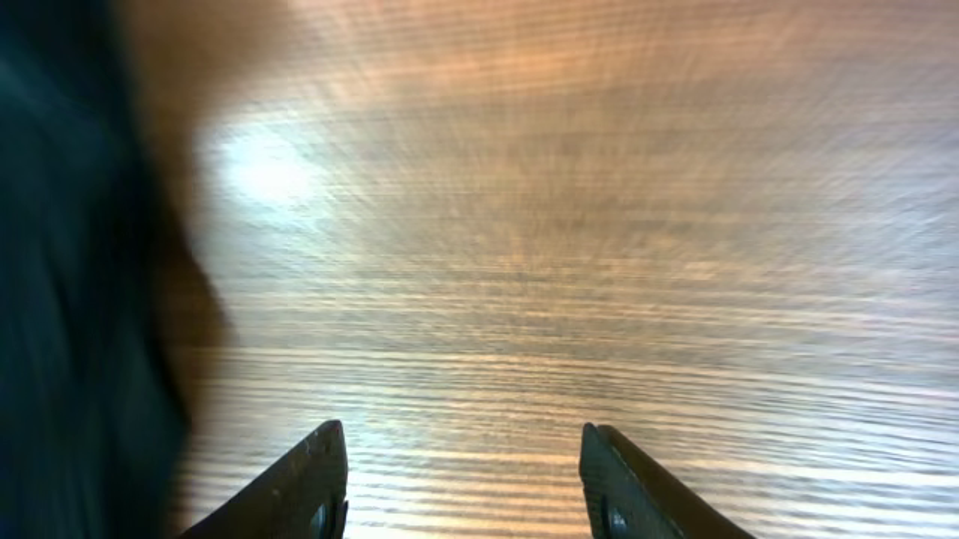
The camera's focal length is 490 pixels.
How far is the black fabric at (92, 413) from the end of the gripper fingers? Estimated at 16 centimeters.
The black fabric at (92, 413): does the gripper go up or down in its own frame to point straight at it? It's down.
